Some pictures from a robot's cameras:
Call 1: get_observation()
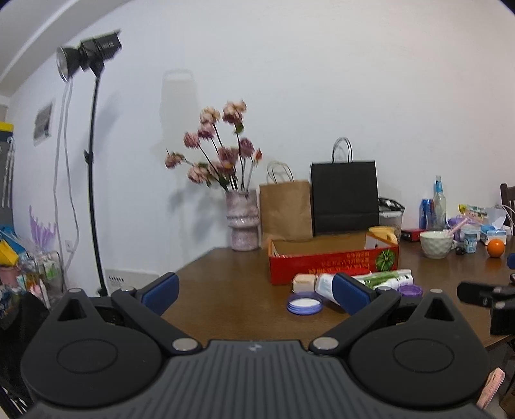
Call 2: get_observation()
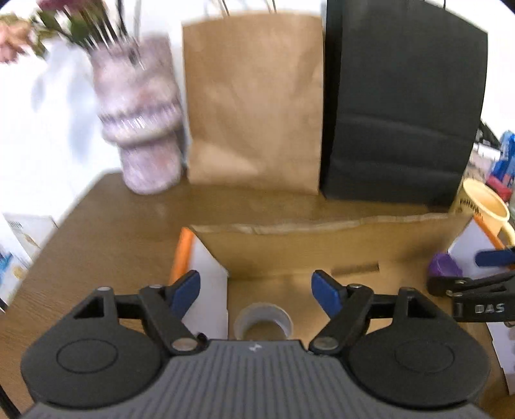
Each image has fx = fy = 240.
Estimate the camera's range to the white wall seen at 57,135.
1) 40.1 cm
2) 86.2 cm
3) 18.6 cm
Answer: 1) 40.1 cm
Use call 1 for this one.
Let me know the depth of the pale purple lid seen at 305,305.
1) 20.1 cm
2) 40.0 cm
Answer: 2) 40.0 cm
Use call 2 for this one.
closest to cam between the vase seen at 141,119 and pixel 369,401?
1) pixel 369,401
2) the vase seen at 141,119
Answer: 1) pixel 369,401
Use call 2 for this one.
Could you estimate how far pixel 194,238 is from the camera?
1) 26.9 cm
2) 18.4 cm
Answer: 2) 18.4 cm
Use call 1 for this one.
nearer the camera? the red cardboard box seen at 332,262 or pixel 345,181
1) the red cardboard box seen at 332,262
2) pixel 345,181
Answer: 1) the red cardboard box seen at 332,262
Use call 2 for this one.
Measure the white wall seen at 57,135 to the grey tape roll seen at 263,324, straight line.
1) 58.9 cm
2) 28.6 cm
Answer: 1) 58.9 cm
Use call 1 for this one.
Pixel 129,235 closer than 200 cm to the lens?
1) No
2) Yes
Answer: 2) Yes
